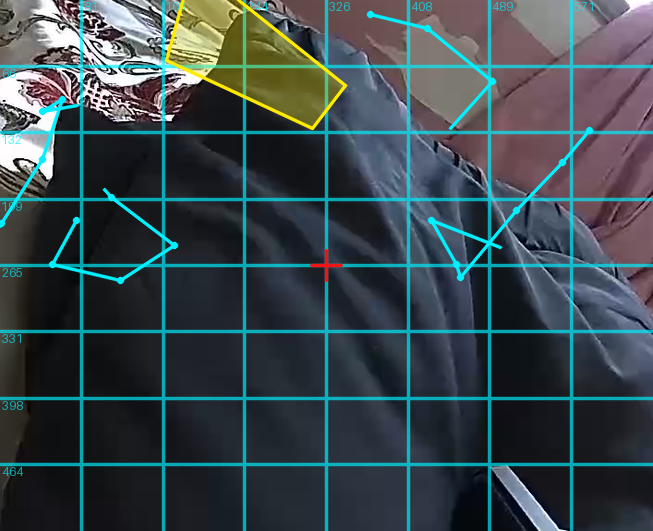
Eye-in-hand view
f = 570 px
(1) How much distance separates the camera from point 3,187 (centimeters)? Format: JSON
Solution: {"estimate_cm": 15.0}
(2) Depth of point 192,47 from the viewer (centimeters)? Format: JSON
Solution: {"estimate_cm": 60.6}
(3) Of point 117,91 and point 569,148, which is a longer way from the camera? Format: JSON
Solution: {"estimate": "point 569,148"}
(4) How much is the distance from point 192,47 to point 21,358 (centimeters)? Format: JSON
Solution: {"estimate_cm": 57.2}
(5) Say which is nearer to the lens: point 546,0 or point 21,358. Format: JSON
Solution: {"estimate": "point 21,358"}
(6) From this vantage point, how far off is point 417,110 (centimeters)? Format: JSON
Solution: {"estimate_cm": 108.5}
